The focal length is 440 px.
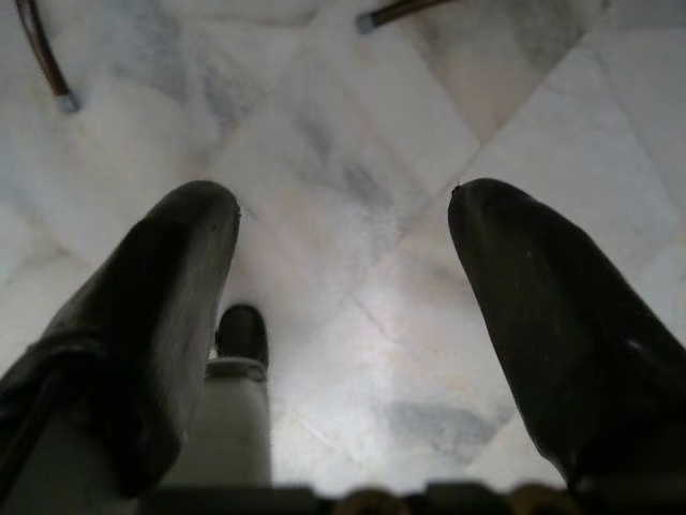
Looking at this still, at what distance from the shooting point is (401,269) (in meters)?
0.651

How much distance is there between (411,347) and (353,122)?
0.345 metres

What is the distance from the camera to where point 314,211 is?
0.640 m

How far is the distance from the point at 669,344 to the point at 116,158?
0.682 m

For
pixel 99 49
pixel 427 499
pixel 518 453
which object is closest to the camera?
pixel 427 499

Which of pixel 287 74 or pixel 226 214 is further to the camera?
pixel 287 74

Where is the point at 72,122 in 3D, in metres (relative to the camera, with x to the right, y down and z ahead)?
(-0.385, -0.183, 0.608)

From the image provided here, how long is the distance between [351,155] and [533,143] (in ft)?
0.909

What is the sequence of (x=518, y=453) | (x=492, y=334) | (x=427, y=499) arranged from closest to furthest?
(x=427, y=499), (x=492, y=334), (x=518, y=453)

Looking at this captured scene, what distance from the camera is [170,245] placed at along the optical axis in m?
0.071

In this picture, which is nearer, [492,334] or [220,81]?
[492,334]

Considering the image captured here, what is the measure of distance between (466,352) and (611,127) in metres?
0.413

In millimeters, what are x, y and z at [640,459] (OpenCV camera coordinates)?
(46, 32, 67)

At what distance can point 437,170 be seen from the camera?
0.646m

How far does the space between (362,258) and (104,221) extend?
1.245 feet

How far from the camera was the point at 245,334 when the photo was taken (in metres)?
0.607

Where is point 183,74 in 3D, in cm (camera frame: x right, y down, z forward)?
(-22.9, -25.3, 61.3)

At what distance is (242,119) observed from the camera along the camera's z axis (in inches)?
24.56

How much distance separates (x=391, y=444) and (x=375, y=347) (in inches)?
6.09

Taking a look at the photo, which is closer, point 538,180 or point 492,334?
point 492,334

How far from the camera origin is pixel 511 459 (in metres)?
0.668

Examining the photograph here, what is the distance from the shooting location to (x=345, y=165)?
63.8cm

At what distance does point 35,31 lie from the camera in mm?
541
